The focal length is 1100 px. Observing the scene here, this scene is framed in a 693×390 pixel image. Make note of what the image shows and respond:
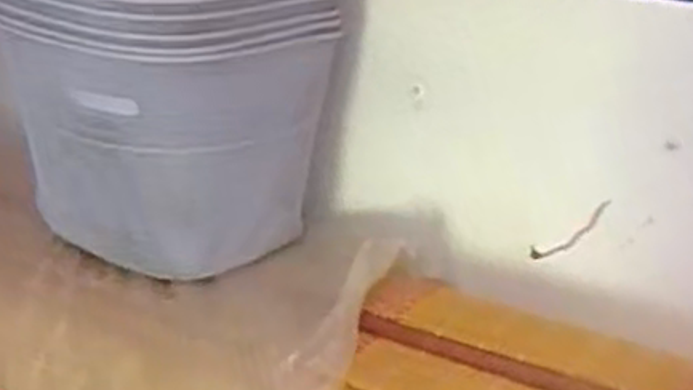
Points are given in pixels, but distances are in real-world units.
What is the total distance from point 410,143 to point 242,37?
0.703ft

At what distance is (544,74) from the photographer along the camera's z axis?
1.075 m

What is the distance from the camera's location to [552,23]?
1060 millimetres

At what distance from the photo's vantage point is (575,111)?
1.060m

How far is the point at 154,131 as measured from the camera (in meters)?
1.073

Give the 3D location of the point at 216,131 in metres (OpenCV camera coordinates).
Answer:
(-0.124, -0.061, 1.069)

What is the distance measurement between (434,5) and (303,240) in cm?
28.4

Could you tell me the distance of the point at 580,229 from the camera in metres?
1.056

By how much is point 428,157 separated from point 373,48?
0.423 ft

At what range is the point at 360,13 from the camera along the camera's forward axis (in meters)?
1.166

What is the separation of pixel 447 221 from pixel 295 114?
195mm

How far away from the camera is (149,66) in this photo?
104.2cm

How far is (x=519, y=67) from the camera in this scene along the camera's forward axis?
3.594 ft

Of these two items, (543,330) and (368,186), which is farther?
(368,186)

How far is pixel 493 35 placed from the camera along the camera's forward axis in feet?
3.619

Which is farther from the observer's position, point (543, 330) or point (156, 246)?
point (156, 246)

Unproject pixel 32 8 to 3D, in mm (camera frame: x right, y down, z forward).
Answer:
(-301, -180, 1083)

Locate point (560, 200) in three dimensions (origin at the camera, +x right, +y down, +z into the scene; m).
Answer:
(0.210, 0.006, 1.074)

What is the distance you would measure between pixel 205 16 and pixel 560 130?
1.180 feet
